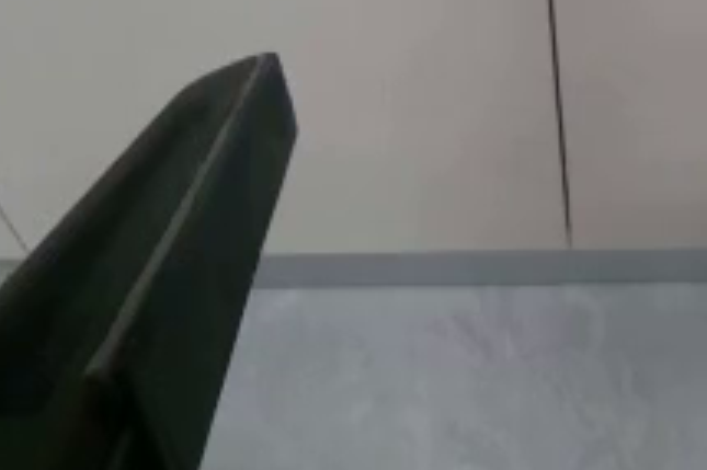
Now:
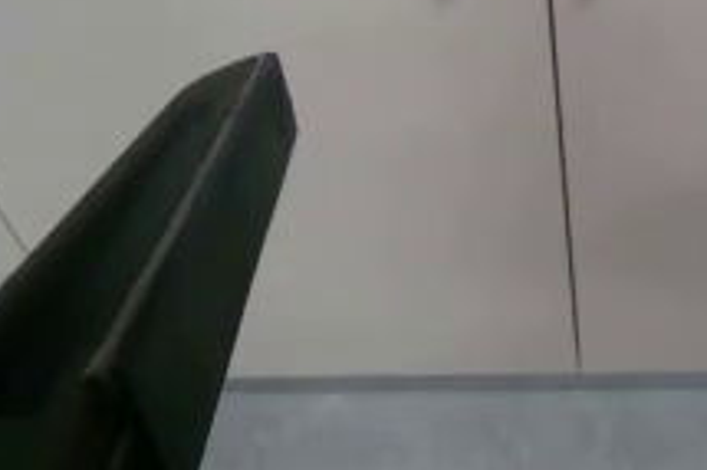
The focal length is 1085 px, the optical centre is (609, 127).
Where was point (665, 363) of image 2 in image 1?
[669, 236]
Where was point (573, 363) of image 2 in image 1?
[564, 239]
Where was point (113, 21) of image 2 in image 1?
out of view
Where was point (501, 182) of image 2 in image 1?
out of view
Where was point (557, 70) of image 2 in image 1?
out of view
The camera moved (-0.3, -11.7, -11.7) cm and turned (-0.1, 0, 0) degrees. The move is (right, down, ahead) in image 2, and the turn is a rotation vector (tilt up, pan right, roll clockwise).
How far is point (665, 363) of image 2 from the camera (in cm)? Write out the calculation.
Same point in image 1: (669, 236)
Lens distortion: small
Without the rotation = (669, 236) rotated by (0.1, 0, 0) degrees = (669, 234)
Disparity in y = 234 − 363 = -129 px
Pixels from centre = 234 − 127 = 107 px
Depth = (focal length × move down − pixels from centre × move ahead) ÷ disparity = (1085 × (-11.7) − 107 × (-11.7)) ÷ (-129) = (-12694.5 − (-1251.9)) ÷ (-129) = -11442.6 ÷ (-129) = 88.7 cm
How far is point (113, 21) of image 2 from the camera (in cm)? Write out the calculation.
Same point in image 1: out of view, so can't triangulate
Depth by eye ≈ 61.2 cm
